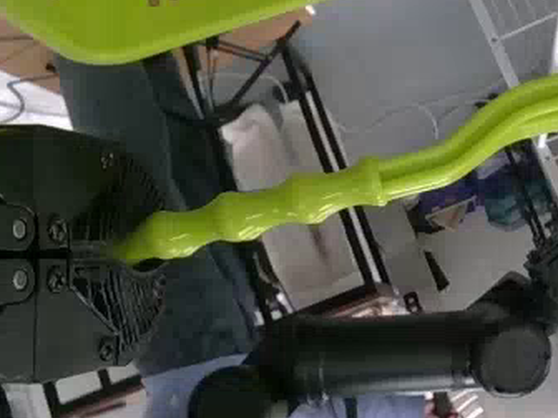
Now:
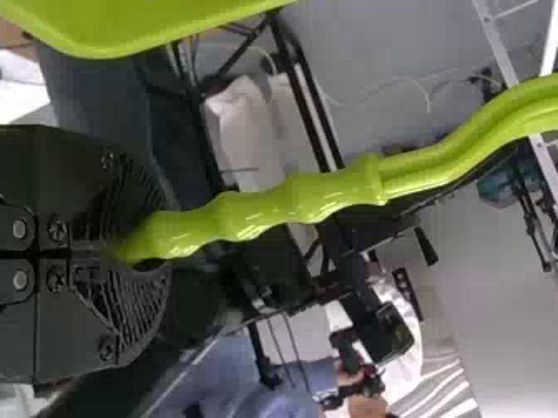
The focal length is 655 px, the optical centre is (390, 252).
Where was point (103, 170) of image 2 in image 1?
on the gripper
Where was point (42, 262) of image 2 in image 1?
on the gripper
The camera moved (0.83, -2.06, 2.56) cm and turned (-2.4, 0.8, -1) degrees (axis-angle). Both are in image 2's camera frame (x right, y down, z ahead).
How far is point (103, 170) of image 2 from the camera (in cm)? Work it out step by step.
In image 1: it moves with the camera, so can't triangulate
Depth by eye ~ 16.2 cm
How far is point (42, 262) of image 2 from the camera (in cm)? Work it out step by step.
In image 1: it moves with the camera, so can't triangulate
Depth by eye ~ 14.0 cm
